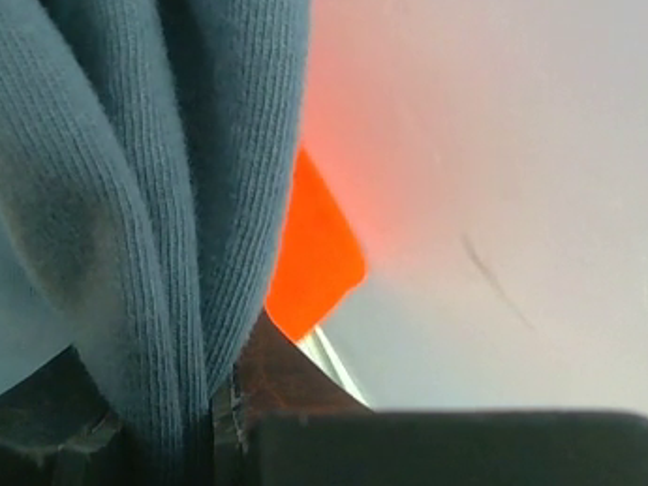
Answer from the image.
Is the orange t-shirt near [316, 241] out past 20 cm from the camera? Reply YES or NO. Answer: YES.
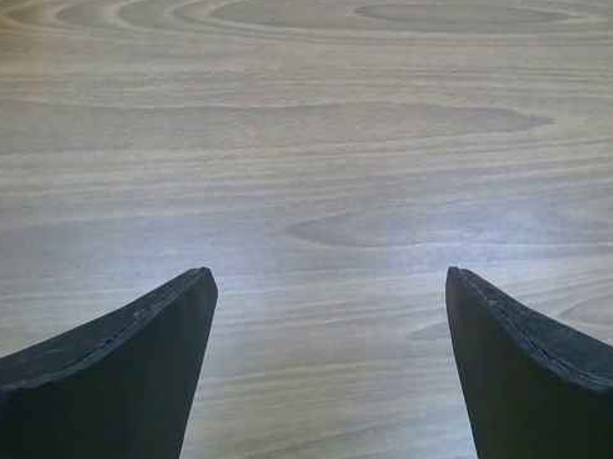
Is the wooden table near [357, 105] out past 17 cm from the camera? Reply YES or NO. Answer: YES.
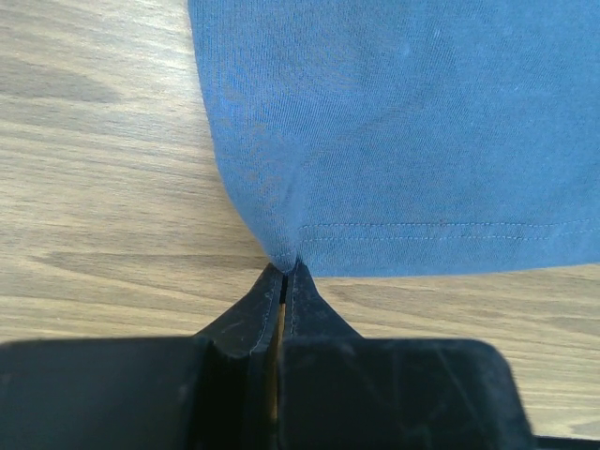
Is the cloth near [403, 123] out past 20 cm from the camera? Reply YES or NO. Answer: NO.
